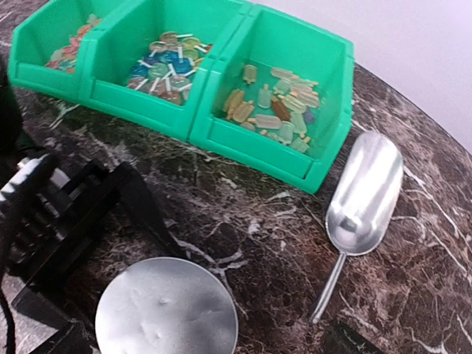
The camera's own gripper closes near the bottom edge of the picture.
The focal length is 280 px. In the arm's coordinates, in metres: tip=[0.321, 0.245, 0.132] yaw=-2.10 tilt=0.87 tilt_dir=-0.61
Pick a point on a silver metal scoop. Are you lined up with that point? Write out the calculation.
Silver metal scoop: at (362, 205)
Spot straight below the gripper: (196, 332)
Gap right in the picture ≈ 0.149 m
Gap up in the picture ≈ 0.093 m
Picture right, in the arm's axes = (cos(yaw), sin(yaw)) = (cos(-2.10), sin(-2.10)) = (-0.505, -0.863)
Picture up, in the arm's axes = (-sin(yaw), cos(yaw)) = (0.863, -0.505)
Move = gap right · picture right + gap up · picture up = 0.149 · (-0.505, -0.863) + 0.093 · (0.863, -0.505) = (0.005, -0.176) m
Target = tip + move = (0.321, 0.245) + (0.005, -0.176) = (0.326, 0.069) m
Length of the move = √(0.005² + (-0.176)²) = 0.176 m
Lined up (within 0.02 m)? 0.176 ≥ 0.02, so no
